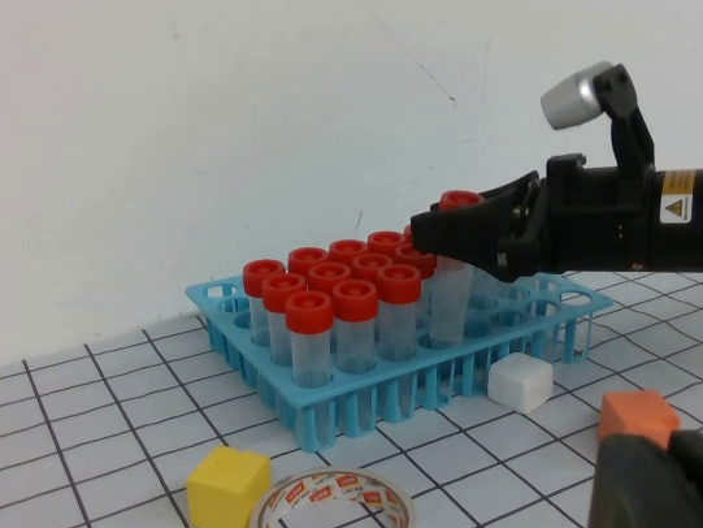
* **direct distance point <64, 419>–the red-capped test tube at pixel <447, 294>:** 29 centimeters
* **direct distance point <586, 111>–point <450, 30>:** 38 centimeters
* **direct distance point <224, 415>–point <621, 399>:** 28 centimeters
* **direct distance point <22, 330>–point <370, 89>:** 38 centimeters
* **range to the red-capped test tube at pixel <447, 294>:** 55 centimeters
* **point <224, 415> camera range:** 58 centimeters
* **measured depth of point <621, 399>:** 52 centimeters
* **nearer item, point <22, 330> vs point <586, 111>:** point <586, 111>
